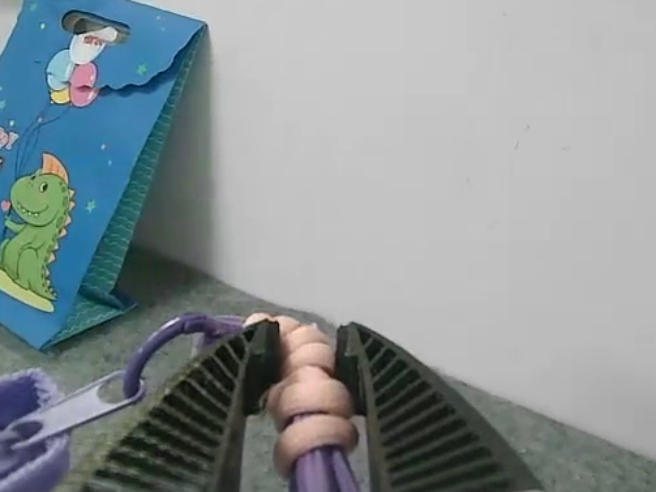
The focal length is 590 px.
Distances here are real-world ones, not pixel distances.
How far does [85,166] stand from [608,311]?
34.9 centimetres

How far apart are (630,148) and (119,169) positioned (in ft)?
1.031

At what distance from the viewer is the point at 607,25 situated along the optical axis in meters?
0.281

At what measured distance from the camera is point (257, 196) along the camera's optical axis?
1.416 ft

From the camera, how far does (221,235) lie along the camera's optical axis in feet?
1.530

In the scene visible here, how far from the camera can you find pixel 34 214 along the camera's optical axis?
41.9 cm

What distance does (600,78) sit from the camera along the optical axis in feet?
0.957

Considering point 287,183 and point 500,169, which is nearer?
point 500,169

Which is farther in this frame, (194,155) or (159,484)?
(194,155)

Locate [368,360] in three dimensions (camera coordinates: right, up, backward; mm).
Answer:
(8, -22, -112)

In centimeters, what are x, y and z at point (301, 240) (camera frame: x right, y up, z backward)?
(-1.9, 0.4, -42.9)

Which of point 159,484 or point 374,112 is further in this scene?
point 374,112

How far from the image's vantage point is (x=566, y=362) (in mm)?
367

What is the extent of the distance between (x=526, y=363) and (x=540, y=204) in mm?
112

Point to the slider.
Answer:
[81,409]

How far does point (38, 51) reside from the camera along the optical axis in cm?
43.1

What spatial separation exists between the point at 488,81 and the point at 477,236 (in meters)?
0.095

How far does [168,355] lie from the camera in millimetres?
411
